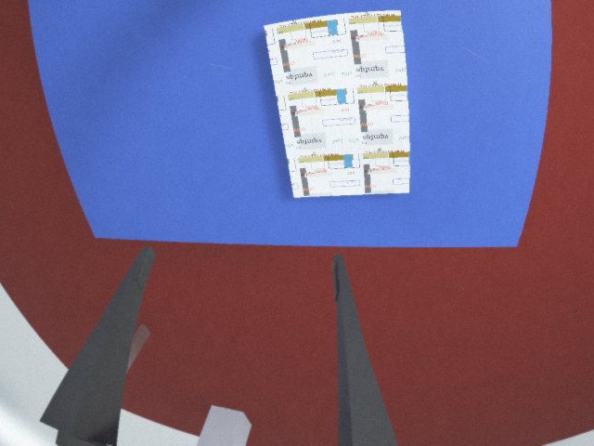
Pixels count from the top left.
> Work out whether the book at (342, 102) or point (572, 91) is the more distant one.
Point (572, 91).
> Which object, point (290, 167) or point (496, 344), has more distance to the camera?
Point (496, 344).
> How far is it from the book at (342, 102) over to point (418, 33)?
13 centimeters.
